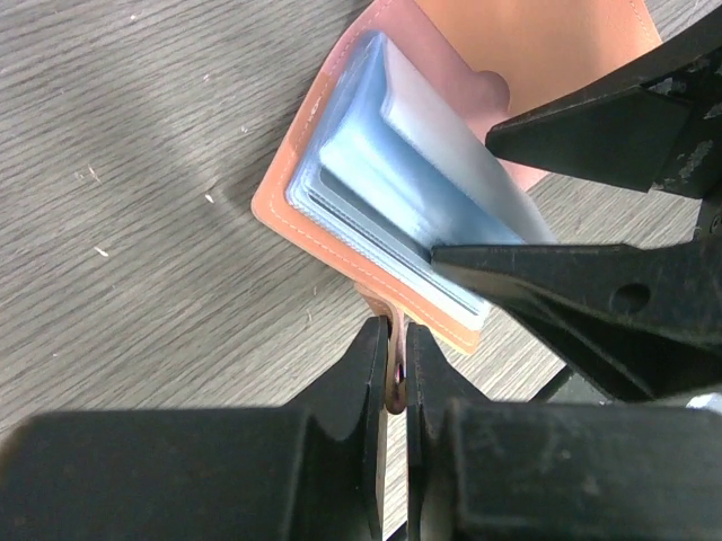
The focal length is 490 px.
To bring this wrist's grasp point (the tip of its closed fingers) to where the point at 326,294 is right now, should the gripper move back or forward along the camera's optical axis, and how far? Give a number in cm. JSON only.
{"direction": "forward", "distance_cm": 3.8}

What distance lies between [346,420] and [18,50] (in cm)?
13.2

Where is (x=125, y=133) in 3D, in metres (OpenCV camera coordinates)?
(-0.068, -0.040, 0.147)

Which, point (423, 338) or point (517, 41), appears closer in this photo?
point (423, 338)

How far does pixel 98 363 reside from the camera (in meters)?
0.156

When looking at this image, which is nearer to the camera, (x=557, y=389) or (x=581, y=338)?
(x=581, y=338)

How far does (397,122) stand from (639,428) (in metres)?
0.121

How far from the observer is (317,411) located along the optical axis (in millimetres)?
80

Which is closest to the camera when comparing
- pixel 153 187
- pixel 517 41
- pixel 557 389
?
pixel 153 187

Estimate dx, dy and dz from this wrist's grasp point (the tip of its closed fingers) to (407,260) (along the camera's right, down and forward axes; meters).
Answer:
(0.006, -0.022, 0.011)

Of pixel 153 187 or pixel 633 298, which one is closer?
pixel 633 298

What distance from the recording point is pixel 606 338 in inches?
5.05

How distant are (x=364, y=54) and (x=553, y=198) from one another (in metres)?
0.123

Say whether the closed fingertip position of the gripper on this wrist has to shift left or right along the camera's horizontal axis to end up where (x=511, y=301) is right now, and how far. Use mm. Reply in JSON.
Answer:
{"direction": "right", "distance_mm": 38}

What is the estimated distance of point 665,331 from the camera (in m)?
0.089

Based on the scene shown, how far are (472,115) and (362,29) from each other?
5.2cm

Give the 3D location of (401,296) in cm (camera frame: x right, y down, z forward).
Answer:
(1.4, 0.9, 16.5)

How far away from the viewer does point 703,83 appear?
4.72 inches

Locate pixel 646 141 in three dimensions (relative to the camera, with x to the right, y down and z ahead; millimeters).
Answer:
(90, -41, 145)

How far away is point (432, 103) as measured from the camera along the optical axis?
0.163 metres

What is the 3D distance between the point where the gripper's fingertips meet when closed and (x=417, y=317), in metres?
0.025

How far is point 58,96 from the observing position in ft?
0.454

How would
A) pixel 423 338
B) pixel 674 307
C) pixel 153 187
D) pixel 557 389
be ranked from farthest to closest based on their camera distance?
pixel 557 389, pixel 153 187, pixel 423 338, pixel 674 307

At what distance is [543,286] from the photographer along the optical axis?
0.122 metres

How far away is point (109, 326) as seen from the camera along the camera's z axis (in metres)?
0.155

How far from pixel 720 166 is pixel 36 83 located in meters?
0.200

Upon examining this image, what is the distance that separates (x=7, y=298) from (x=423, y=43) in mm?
153
